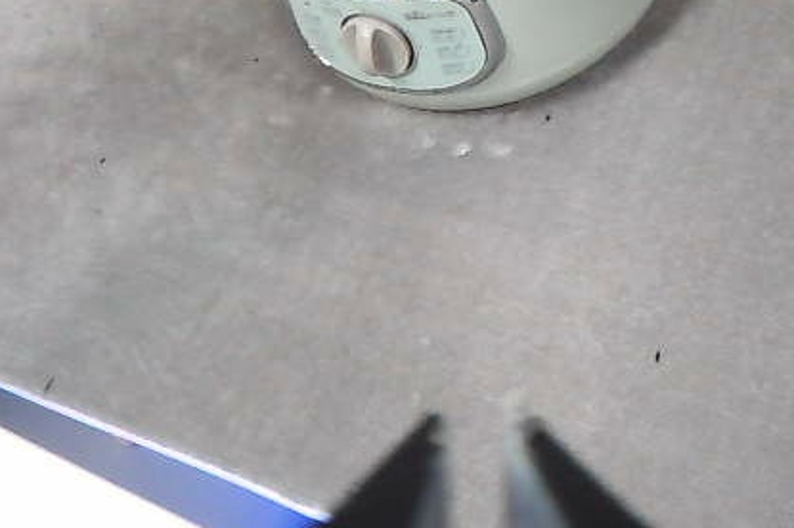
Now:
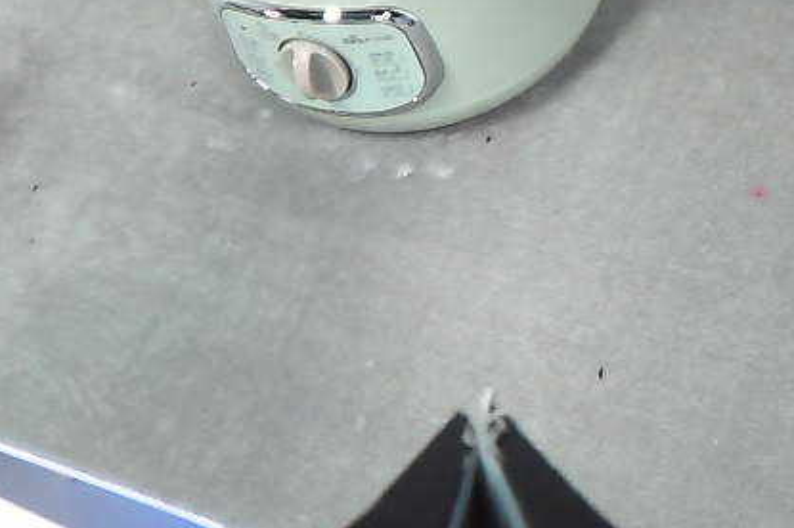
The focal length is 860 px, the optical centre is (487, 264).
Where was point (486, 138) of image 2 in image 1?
[546, 117]
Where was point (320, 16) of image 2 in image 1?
out of view
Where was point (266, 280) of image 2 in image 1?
[325, 255]
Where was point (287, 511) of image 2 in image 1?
[344, 483]
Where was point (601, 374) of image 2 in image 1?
[658, 357]
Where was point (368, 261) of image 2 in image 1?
[425, 238]
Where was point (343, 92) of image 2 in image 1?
[404, 69]
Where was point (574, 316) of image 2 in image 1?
[632, 298]
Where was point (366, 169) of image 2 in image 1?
[425, 146]
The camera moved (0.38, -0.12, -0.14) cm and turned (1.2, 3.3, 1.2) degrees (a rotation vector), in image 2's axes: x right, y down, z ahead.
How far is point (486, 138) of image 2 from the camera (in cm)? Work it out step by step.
Match in image 1: (546, 117)
Lens distortion: small
With the camera's turn undone = (546, 117) rotated by (-1.2, -3.3, -1.2) degrees = (493, 135)
Disparity in x = 493 - 486 = 7 px, too small to triangulate
Estimated depth ≈ 51.6 cm
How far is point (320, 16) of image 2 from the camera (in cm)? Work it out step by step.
Match in image 1: out of view, so can't triangulate
Estimated depth ≈ 42.6 cm
